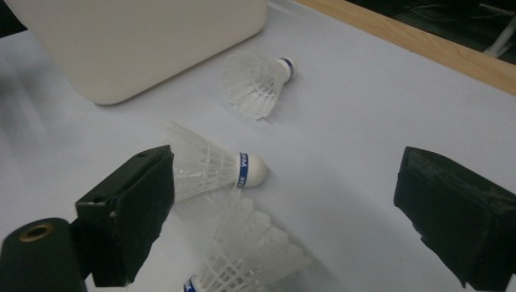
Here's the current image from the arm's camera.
<question>Which side edge of the image, left or right, would the light wooden strip reach if pushed sideways along the longest route out?</question>
<answer>left</answer>
<question>Turning the picture 90 degrees anticlockwise into portrait, which half would hold the light wooden strip, the top or bottom?</question>
<answer>top</answer>
